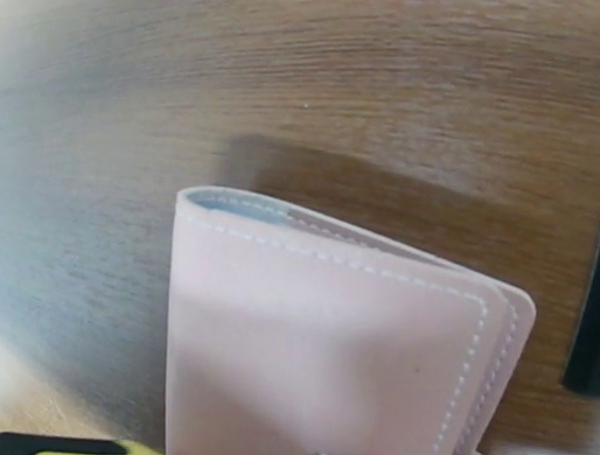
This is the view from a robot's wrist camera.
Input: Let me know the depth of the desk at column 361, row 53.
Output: About 0.097 metres.
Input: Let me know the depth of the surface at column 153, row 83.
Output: About 0.123 metres.
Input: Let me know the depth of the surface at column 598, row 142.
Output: About 0.078 metres.
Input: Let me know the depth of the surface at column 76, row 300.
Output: About 0.155 metres.
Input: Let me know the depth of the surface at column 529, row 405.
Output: About 0.093 metres.
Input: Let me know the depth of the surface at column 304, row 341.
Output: About 0.093 metres.
